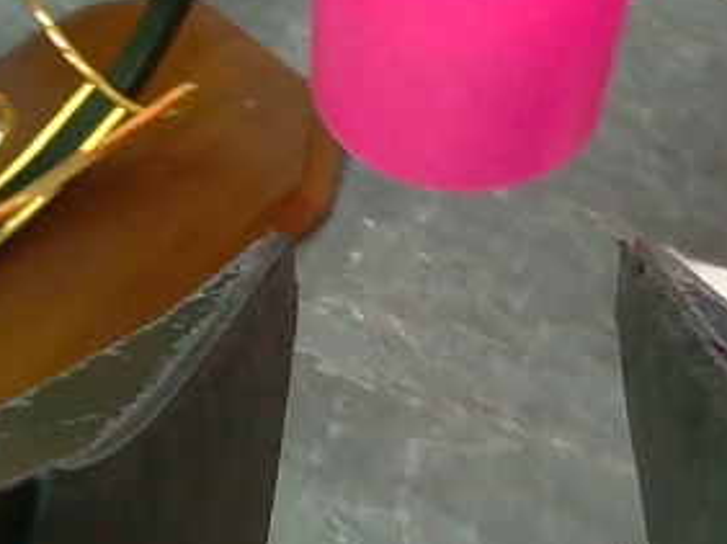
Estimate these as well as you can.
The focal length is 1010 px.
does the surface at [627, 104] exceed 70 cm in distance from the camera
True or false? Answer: False
